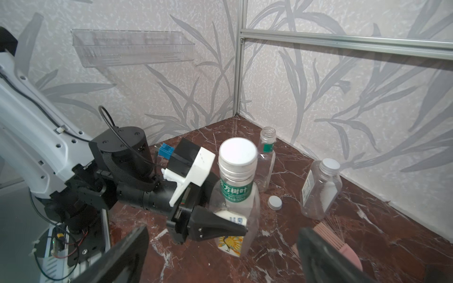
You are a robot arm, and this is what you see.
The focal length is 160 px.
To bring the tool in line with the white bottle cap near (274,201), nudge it right.
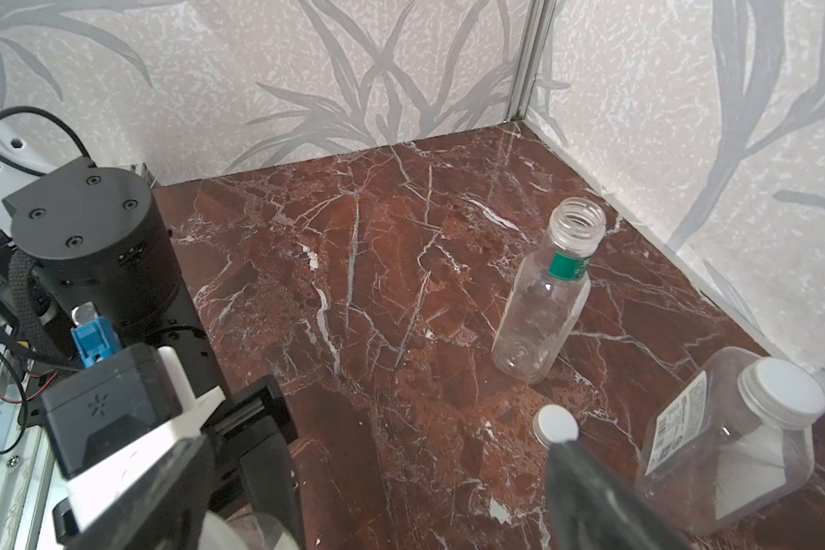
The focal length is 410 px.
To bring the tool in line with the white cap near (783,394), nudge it right.
